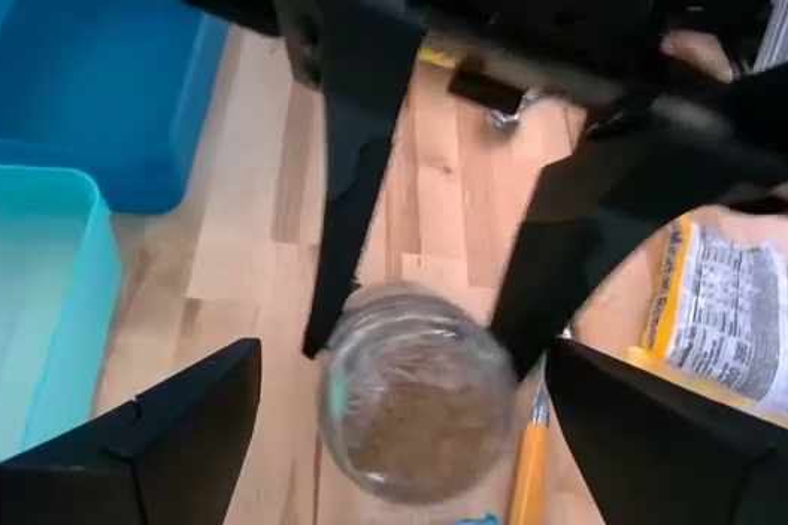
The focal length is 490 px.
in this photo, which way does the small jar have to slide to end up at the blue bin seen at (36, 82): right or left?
Left.
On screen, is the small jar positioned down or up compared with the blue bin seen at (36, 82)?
Down.
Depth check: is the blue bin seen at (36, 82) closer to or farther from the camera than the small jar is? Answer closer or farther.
Farther.
